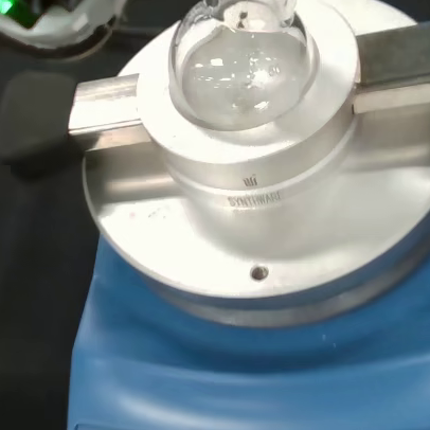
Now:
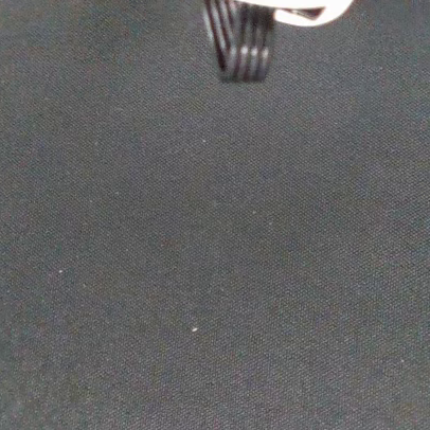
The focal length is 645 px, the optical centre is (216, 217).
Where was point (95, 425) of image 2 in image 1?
out of view
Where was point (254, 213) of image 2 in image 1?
out of view
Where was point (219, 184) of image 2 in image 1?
out of view
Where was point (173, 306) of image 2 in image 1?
out of view
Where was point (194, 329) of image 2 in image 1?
out of view
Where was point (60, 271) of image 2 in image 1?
out of view
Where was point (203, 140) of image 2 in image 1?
out of view
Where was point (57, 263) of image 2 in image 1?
out of view
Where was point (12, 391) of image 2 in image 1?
out of view
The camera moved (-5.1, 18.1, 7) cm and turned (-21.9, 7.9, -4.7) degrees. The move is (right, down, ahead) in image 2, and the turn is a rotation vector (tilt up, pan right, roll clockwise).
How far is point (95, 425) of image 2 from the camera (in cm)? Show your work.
Match in image 1: out of view, so can't triangulate
Depth by eye ≈ 18.4 cm
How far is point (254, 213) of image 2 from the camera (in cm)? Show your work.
Match in image 1: out of view, so can't triangulate
Depth by eye ≈ 19.1 cm
